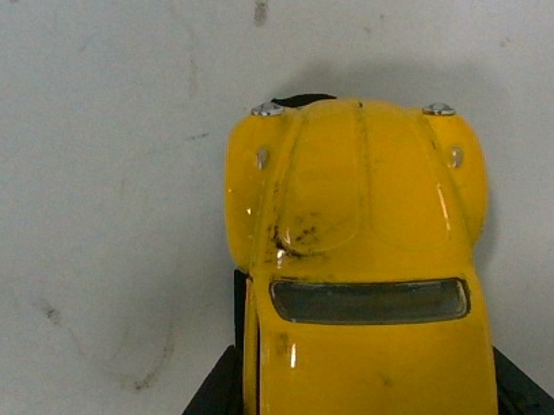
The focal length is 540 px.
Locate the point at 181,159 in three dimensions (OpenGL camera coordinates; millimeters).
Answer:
(-19, 10, -112)

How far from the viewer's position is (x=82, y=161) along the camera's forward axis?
11.0 centimetres

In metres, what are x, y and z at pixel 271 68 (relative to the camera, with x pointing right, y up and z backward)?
(-0.001, 0.030, -0.117)

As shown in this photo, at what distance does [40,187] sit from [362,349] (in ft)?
0.238

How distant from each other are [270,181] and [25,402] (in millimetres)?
66

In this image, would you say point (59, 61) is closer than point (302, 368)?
No

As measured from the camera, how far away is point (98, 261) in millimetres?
108

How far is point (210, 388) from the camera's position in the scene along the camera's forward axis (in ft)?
0.272

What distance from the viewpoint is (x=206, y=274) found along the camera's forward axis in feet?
0.359

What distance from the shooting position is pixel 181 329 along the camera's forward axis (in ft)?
0.354

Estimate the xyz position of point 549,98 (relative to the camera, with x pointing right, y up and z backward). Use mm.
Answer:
(63, 25, -125)

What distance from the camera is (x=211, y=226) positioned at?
0.363 feet

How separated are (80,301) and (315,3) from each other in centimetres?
8.0

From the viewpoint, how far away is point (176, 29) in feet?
0.381

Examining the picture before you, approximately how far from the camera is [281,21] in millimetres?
119

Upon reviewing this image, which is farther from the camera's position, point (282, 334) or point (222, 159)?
point (222, 159)

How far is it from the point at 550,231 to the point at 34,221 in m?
0.111

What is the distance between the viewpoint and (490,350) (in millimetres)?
79

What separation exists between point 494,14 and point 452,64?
0.054 feet

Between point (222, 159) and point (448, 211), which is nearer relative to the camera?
point (448, 211)
